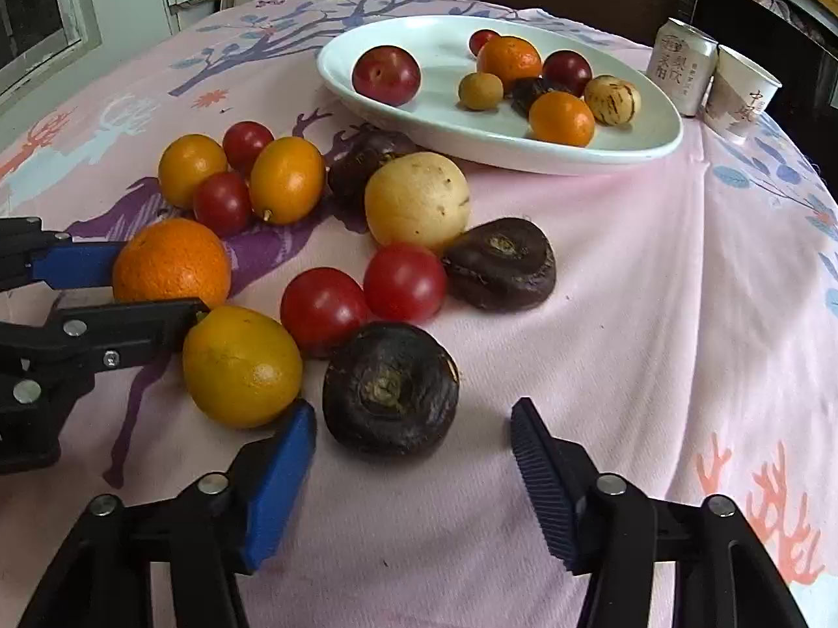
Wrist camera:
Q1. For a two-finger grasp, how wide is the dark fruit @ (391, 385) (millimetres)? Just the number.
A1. 39

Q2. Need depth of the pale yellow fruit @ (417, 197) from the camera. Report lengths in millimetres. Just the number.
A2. 143

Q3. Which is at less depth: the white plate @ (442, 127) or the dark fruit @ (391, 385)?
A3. dark fruit

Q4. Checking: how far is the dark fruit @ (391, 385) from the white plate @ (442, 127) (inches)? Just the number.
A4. 4.6

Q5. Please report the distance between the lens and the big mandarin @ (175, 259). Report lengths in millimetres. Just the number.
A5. 113

